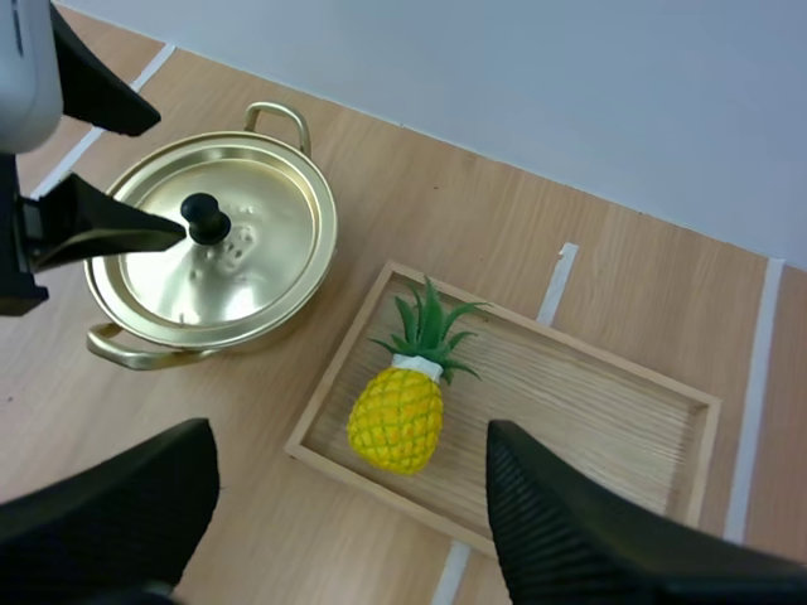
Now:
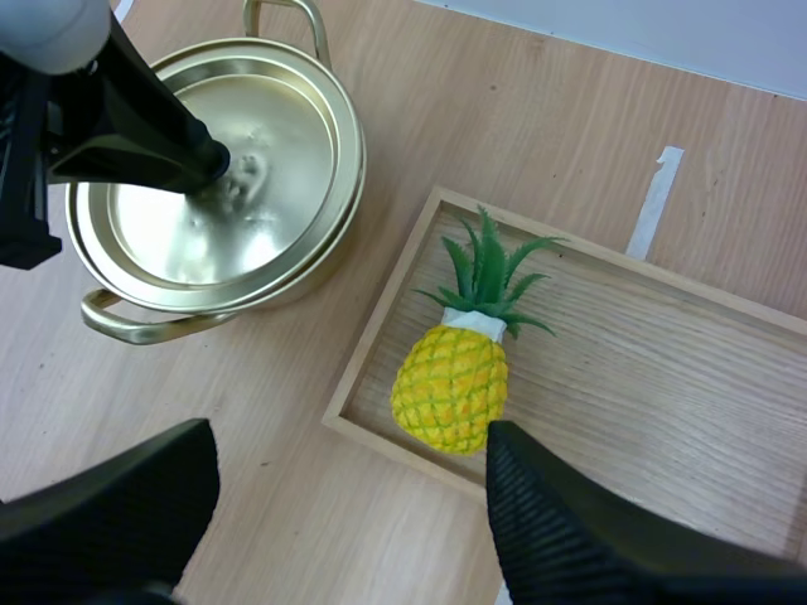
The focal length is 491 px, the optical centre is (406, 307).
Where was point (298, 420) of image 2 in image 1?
[259, 451]
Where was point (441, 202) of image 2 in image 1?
[393, 272]
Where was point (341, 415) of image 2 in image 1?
[301, 443]
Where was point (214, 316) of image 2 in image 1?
[201, 352]
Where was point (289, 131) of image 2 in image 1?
[276, 208]
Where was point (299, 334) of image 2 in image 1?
[265, 377]
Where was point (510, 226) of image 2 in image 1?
[446, 294]
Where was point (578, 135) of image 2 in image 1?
[500, 229]
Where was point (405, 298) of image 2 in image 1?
[359, 348]
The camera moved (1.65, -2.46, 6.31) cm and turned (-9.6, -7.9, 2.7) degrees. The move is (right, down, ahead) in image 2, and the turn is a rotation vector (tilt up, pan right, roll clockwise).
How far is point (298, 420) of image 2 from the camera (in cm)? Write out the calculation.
In image 1: (259, 451)
Lens distortion: small
Corrected for the turn = (259, 451) rotated by (9.6, 7.9, -2.7) degrees = (339, 367)
Parallax in y = 367 - 420 = -53 px
Pixels from centre = 367 - 307 = 60 px
Depth = (focal length * move down - pixels from centre * move ahead) / parallax = (491 * (-2.46) - 60 * 6.31) / (-53) = (-1207.86 - 378.6) / (-53) = -1586.46 / (-53) = 29.9 cm
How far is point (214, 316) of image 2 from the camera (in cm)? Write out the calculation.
In image 1: (201, 352)
Lens distortion: small
Corrected for the turn = (201, 352) rotated by (9.6, 7.9, -2.7) degrees = (277, 277)
Parallax in x = 277 - 214 = 63 px
Pixels from centre = 277 - 406 = -129 px
Depth = (focal length * move right - pixels from centre * move ahead) / parallax = (491 * 1.65 - (-129) * 6.31) / 63 = (810.15 - (-813.99)) / 63 = 1624.14 / 63 = 25.8 cm
